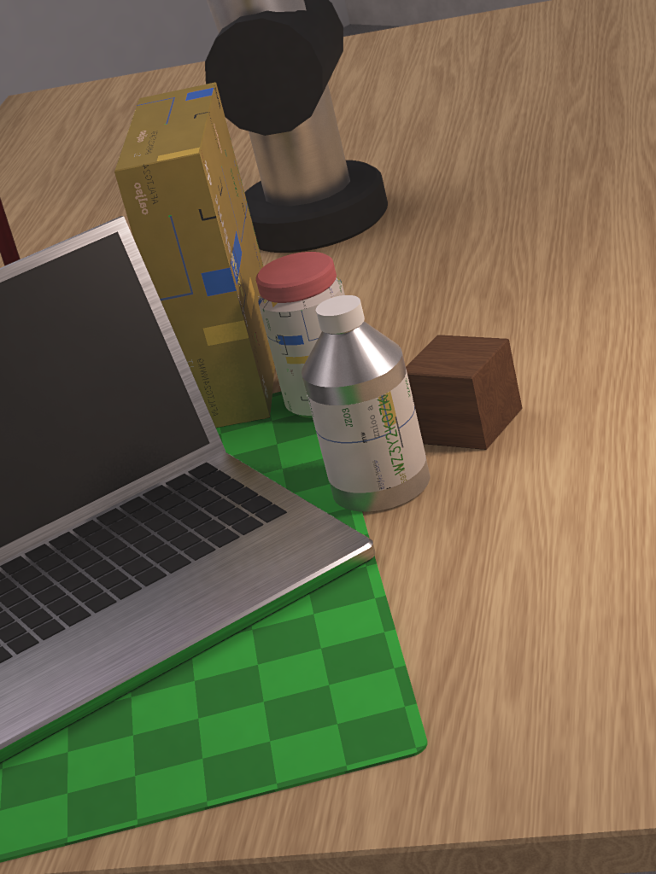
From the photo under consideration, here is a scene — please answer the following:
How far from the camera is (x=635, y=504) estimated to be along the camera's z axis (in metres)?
1.208

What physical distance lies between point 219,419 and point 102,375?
0.416 feet

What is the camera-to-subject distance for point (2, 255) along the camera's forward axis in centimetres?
169.7

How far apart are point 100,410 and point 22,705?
265 millimetres

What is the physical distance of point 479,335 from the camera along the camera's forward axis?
147.5cm

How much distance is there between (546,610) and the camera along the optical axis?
44.35 inches

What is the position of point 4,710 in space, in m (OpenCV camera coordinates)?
(-0.195, 0.165, 1.135)

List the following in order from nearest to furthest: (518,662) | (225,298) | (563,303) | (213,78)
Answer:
(518,662)
(225,298)
(563,303)
(213,78)

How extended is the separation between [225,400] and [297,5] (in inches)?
16.62

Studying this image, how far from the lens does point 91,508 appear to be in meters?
1.326

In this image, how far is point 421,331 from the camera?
1505 millimetres

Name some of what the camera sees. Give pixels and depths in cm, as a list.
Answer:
- cube [464,390]: 129.5 cm
- bottle [363,411]: 123.4 cm

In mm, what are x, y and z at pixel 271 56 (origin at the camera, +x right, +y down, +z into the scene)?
(-49, -329, 1629)

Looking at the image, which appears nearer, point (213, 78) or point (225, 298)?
point (225, 298)

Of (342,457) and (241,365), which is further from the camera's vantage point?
(241,365)

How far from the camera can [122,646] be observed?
116.9 cm

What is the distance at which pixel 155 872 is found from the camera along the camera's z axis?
1000mm

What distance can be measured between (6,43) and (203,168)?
12.162 feet
